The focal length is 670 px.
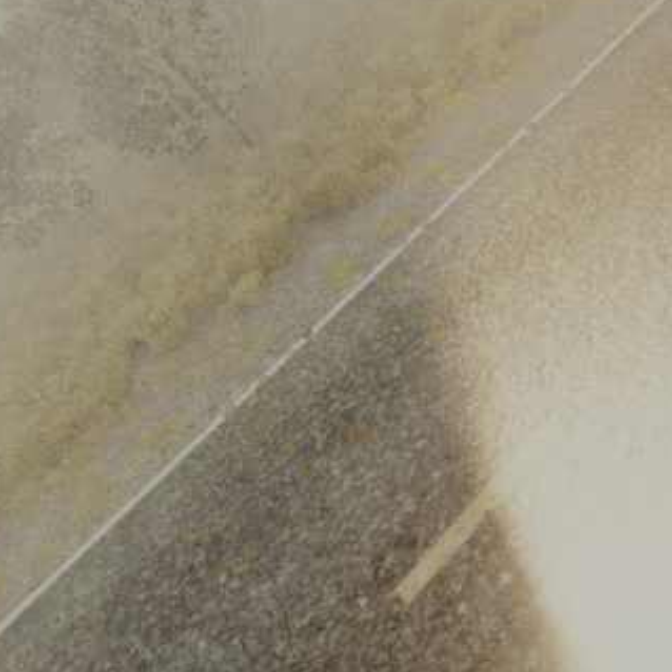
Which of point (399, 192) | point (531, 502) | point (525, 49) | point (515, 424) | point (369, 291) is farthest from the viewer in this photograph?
point (525, 49)

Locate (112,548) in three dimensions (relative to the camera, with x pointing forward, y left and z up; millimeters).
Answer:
(6697, 2118, -2074)

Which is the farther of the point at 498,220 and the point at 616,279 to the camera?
the point at 498,220

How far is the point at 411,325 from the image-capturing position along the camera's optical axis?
257 inches

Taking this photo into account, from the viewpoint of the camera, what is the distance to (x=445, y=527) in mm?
4466

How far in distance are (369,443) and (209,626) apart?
1845 mm

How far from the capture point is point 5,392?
38.3ft

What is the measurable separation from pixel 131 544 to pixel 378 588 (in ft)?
10.1

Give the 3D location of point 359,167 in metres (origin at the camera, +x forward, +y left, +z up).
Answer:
(10.45, -0.41, 2.54)

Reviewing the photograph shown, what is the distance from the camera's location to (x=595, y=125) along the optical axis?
7.40 m

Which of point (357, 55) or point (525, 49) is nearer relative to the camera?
point (525, 49)

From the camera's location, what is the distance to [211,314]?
32.7 ft

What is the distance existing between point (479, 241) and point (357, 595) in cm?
395

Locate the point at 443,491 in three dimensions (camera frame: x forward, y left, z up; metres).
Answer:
(4.71, -0.79, -1.12)

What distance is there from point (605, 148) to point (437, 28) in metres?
8.24

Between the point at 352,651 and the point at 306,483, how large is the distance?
1705 mm

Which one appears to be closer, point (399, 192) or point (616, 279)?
point (616, 279)

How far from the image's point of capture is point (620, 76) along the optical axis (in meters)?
7.92

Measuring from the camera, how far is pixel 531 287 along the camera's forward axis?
231 inches

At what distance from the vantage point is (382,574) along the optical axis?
177 inches

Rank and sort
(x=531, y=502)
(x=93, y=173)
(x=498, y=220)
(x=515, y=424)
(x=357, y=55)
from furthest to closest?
(x=93, y=173)
(x=357, y=55)
(x=498, y=220)
(x=515, y=424)
(x=531, y=502)

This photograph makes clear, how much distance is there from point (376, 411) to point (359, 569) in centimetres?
156

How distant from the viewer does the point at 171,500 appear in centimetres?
668
